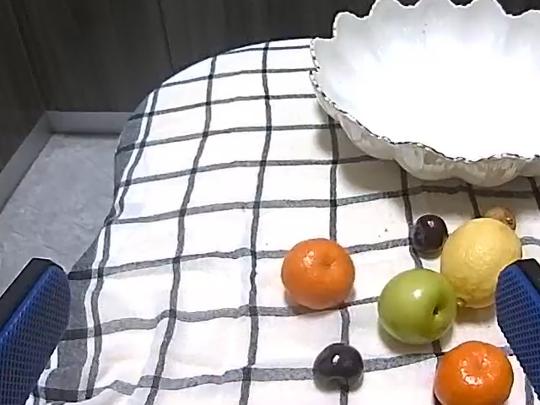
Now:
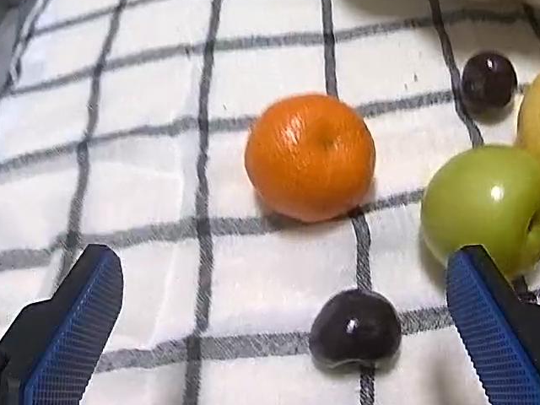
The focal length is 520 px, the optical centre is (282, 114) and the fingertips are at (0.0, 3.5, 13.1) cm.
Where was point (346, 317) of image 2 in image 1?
[333, 355]
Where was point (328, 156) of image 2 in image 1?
[327, 272]
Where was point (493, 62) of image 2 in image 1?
[431, 221]
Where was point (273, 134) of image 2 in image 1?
[298, 260]
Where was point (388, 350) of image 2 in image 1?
[356, 374]
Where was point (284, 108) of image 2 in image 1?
[304, 246]
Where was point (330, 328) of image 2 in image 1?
[323, 361]
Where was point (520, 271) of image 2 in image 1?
[433, 337]
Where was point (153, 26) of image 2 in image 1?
[218, 187]
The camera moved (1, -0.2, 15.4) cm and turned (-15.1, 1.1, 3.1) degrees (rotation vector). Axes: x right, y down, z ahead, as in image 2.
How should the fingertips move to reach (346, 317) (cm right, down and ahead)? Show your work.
In image 1: (333, 355)
Lens distortion: too large to triangulate
Estimated depth ≈ 15.0 cm
Right of the camera ≈ 2.0 cm
Down from the camera ≈ 6.2 cm
Offset = (right, down, depth) - fingertips = (2.0, 6.2, 15.0) - (0.0, 3.5, 13.1) = (2.0, 2.7, 1.9) cm
If I closed now, would that point be between the fingertips? no
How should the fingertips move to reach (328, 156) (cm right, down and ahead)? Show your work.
In image 1: (327, 272)
Lens distortion: too large to triangulate
Estimated depth ≈ 17.6 cm
Right of the camera = (x - centre x) × depth / focal length = (328 - 282) × 17.6 / 520 = 1.6 cm
Down from the camera = (y - centre y) × depth / focal length = (156 - 114) × 17.6 / 520 = 1.4 cm
Offset = (right, down, depth) - fingertips = (1.6, 1.4, 17.6) - (0.0, 3.5, 13.1) = (1.6, -2.1, 4.5) cm
If I closed now, would that point be between the fingertips? no
